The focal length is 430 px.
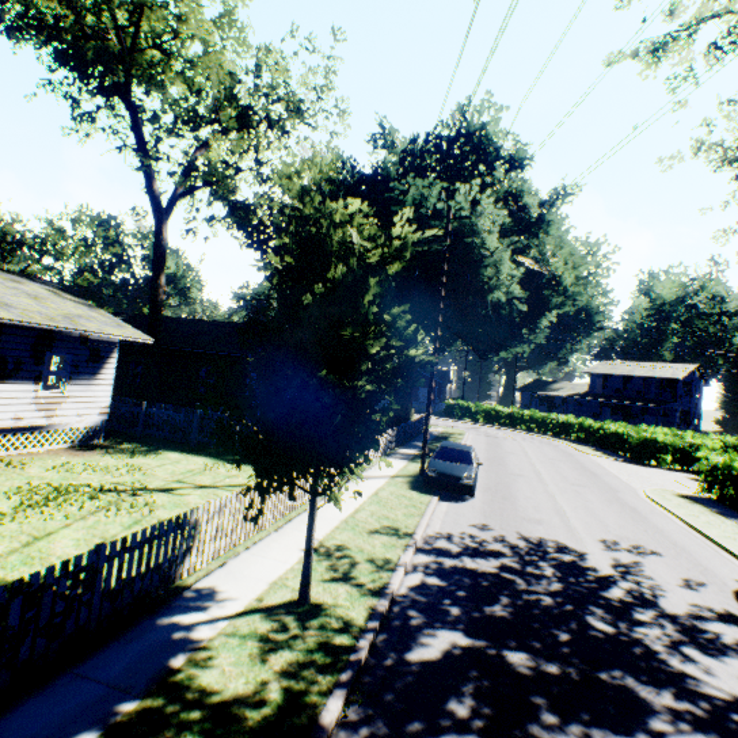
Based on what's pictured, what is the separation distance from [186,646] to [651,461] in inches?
1478

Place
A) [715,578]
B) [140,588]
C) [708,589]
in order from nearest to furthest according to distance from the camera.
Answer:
1. [140,588]
2. [708,589]
3. [715,578]

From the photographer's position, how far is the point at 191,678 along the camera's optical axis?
5.52 meters

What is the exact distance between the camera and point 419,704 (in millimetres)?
5770

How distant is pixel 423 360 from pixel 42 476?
12.5 m

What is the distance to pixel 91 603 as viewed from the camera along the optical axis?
609 centimetres

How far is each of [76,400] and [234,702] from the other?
1522 cm

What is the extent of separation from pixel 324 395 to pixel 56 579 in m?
4.07

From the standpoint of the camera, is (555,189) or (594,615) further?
(555,189)

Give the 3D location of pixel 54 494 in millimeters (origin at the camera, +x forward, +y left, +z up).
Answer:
(11511, 8339, -3286)

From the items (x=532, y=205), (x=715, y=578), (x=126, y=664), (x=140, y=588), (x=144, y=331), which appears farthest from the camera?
(x=532, y=205)

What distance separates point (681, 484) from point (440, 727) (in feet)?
85.4

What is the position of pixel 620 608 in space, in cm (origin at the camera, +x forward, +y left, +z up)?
(912, -506, -478)

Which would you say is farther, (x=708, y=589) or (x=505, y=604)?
(x=708, y=589)

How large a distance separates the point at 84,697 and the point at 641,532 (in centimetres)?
1564

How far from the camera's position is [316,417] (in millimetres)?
6806

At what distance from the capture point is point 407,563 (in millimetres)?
9884

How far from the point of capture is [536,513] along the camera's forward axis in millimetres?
15491

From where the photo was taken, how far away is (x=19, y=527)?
9.33m

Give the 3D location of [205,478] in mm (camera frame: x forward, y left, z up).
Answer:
(14808, 5557, -3647)

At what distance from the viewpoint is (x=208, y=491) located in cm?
1337

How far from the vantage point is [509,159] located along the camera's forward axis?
113 feet
